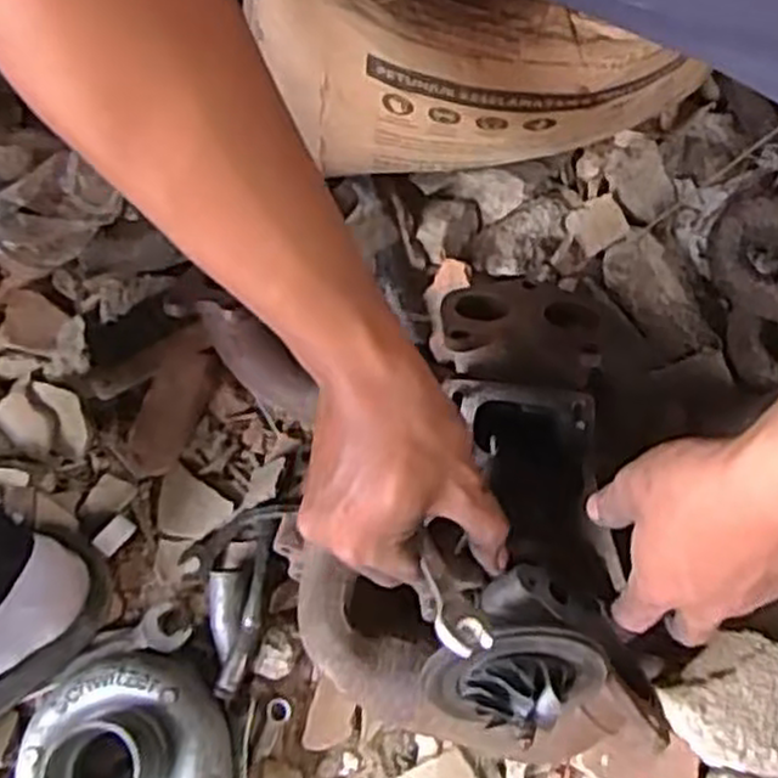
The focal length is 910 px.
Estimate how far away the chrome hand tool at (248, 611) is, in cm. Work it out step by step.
Opposite edges: (270, 522), (224, 702)
Real span across the view ~ 12.0 cm
Span in the image = sqrt((270 - 224)**2 + (702 - 522)**2) = 186 px
Depth = focal length * real span / span in the image = 910 * 12.0 / 186 = 58.7 cm
